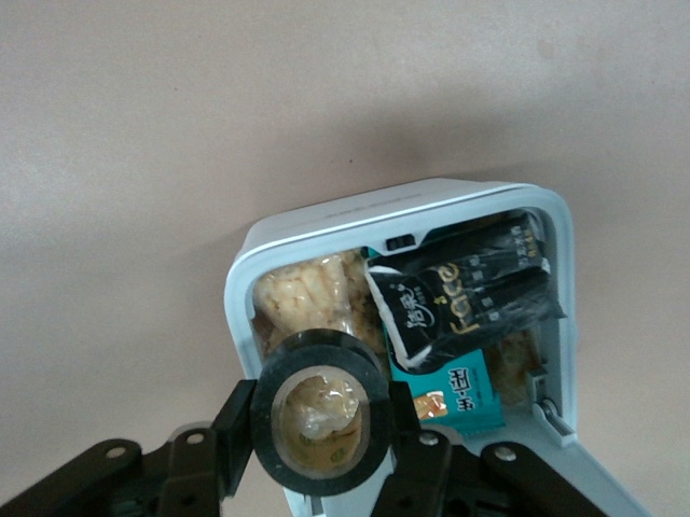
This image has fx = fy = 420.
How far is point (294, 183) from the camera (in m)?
0.270
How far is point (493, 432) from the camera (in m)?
0.207
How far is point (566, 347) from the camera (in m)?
0.189
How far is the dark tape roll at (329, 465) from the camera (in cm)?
14.5
